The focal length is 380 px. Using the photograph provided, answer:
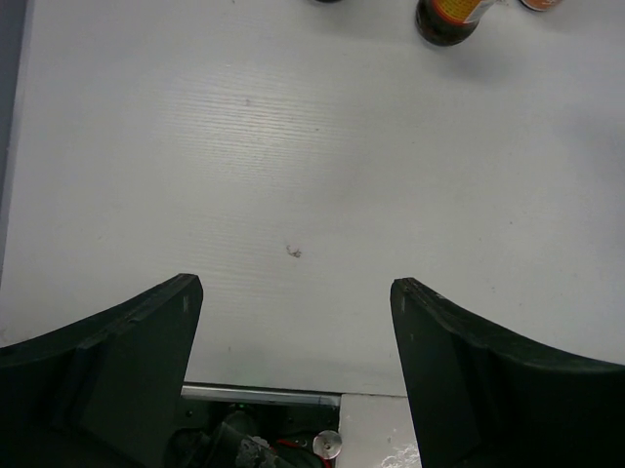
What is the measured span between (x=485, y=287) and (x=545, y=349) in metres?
0.347

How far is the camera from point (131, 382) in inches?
3.52

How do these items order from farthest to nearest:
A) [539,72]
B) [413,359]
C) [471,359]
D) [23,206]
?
1. [539,72]
2. [23,206]
3. [413,359]
4. [471,359]

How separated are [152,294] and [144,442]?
39mm

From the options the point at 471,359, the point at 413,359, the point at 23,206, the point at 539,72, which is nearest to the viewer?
the point at 471,359

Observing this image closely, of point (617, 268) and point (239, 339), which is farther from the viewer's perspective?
point (617, 268)

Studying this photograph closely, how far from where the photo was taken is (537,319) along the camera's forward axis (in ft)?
1.323

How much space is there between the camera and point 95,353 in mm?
74

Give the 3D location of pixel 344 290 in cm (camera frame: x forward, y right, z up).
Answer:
(38.9, 3.7, -5.1)

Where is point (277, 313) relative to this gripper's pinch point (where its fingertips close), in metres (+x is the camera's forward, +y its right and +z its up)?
(0.235, -0.025, -0.057)

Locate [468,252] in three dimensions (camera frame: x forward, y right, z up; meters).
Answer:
(0.399, 0.168, -0.012)

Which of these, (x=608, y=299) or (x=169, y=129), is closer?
(x=169, y=129)

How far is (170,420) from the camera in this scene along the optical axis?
0.119 meters

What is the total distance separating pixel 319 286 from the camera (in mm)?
387

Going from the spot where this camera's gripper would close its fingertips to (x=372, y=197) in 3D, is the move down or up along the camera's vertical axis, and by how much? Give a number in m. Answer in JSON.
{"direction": "up", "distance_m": 0.061}

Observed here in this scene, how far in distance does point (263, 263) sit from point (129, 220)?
139 millimetres

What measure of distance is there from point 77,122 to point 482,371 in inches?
16.61

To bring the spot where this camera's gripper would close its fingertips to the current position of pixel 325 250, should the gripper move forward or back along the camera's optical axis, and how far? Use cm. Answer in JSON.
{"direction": "forward", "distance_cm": 23.9}

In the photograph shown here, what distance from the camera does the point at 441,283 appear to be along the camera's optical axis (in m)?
0.396

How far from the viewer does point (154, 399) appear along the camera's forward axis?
10.4 centimetres

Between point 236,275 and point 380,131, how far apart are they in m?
0.208

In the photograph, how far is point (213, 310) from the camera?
38.0cm

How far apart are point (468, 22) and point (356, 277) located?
0.874 feet

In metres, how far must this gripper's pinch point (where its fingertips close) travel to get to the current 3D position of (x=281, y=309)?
0.242

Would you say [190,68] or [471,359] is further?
[190,68]

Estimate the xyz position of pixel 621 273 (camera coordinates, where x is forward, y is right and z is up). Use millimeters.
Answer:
(411, 342, -36)

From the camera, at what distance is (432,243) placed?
1.300 ft
